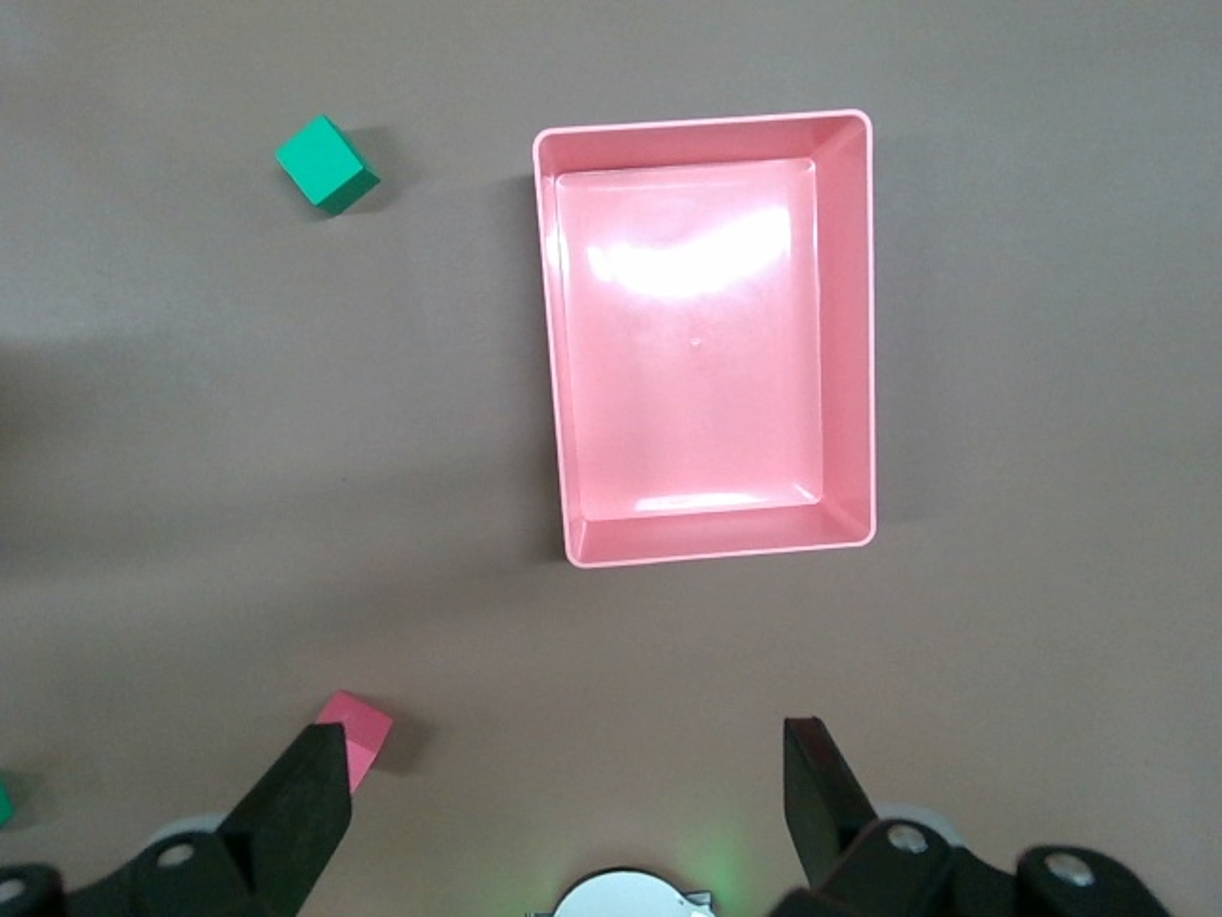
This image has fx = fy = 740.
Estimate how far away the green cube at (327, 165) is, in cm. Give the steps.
Actual span ≈ 5.1 cm
Endpoints: (301, 187), (353, 145)
Span in pixels = √((353 − 301)² + (187 − 145)²) = 67 px
Depth = focal length × actual span ÷ span in pixels = 740 × 5.1 ÷ 67 = 56.3 cm
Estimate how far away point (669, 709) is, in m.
0.704
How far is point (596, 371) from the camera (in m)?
0.644
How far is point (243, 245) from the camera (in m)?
0.614
